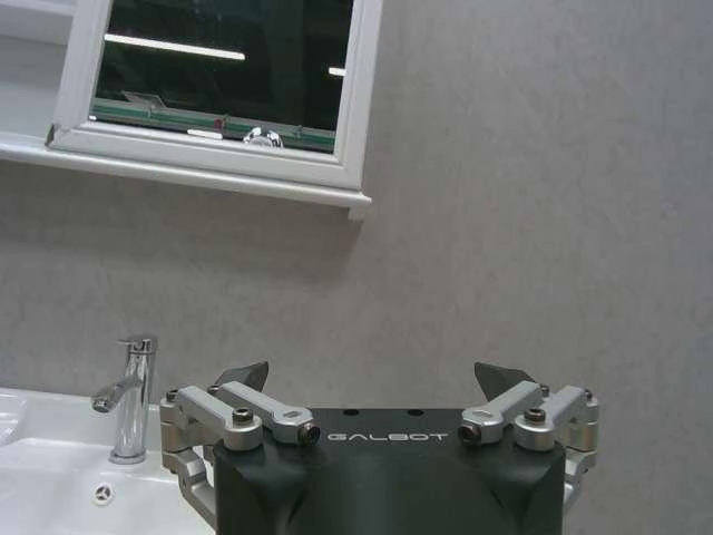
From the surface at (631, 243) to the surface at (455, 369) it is 407mm.
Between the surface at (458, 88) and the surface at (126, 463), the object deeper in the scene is the surface at (458, 88).
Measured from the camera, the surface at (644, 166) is 819mm away.
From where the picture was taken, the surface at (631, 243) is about 804mm away.
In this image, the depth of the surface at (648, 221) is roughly 809mm.
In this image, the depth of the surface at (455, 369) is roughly 768mm.
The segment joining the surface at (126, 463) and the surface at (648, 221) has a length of 985mm.
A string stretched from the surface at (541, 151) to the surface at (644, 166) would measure 202mm.
